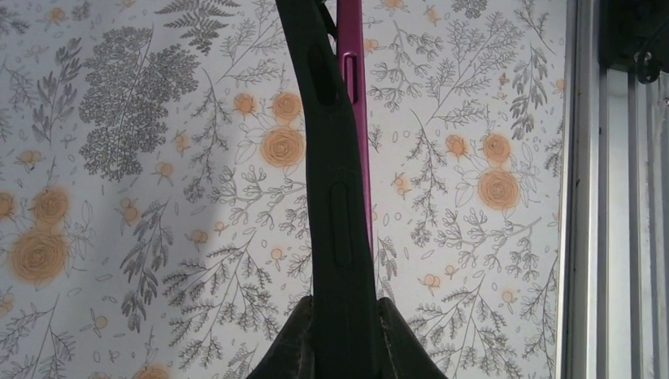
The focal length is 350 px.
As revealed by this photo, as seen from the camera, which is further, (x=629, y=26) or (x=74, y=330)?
(x=629, y=26)

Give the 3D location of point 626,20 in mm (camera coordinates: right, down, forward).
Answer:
(303, -175, 358)

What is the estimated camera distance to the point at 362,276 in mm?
70

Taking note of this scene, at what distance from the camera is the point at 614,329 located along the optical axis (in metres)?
0.298

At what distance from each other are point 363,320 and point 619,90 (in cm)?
42.3

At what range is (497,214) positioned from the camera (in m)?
0.319

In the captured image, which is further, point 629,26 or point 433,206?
point 629,26

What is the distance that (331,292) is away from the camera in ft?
0.226

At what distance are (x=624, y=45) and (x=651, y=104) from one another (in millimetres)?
66

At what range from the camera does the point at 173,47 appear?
13.41 inches

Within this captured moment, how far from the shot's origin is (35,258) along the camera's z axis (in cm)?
29.1

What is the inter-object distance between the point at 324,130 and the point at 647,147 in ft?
1.318

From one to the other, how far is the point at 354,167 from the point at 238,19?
33.4 cm

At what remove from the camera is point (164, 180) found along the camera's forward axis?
311 mm

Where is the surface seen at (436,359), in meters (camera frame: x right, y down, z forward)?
(0.084, 0.141, 0.288)

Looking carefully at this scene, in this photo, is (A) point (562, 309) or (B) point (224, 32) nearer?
(A) point (562, 309)

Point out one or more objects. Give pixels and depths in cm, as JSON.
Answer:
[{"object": "purple phone", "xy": [355, 85], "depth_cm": 9.0}, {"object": "metal rail", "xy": [587, 199], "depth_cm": 32.5}, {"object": "case", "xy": [338, 199], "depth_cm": 7.5}]

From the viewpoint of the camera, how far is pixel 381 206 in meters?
0.315
